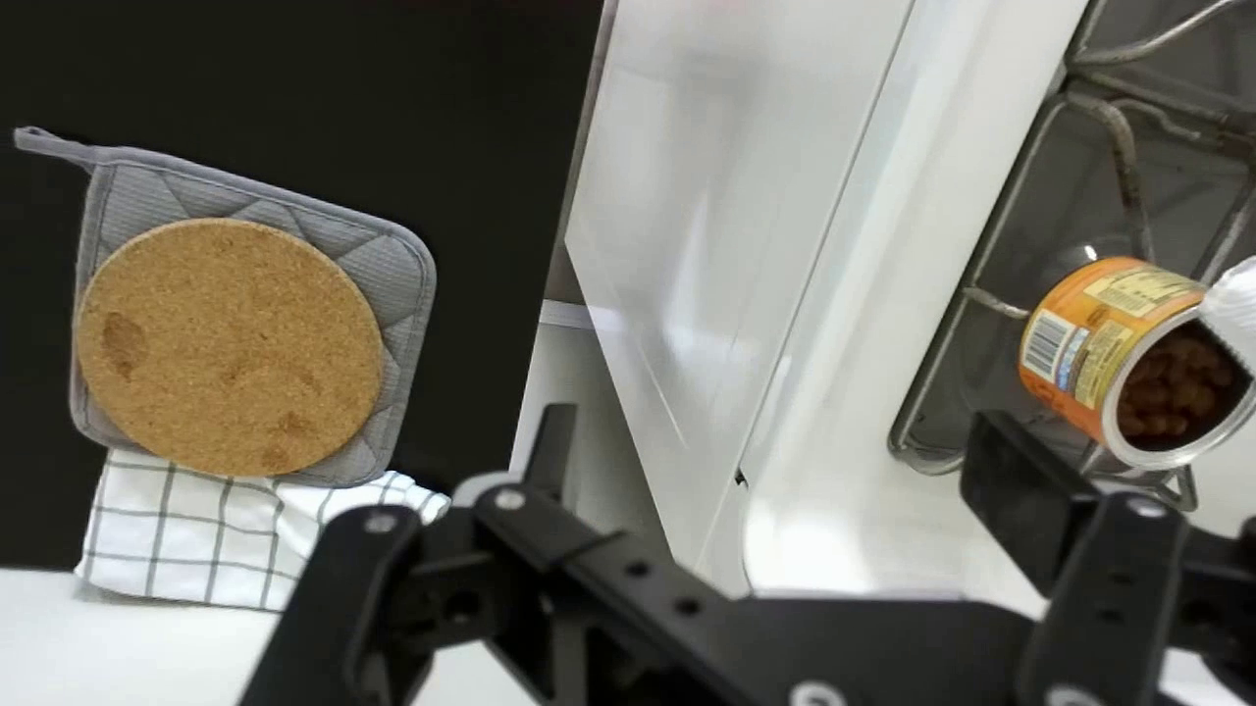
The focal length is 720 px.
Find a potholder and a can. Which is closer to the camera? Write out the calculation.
Potholder: pixel (154, 189), depth ≈ 43.8 cm
Can: pixel (1114, 329), depth ≈ 31.8 cm
Compare the depths: 31.8 < 43.8
Closer to the camera: can
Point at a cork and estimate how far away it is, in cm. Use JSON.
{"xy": [229, 344], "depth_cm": 47.2}
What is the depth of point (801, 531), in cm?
42.7
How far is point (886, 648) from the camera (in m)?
0.09
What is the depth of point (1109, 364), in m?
0.32
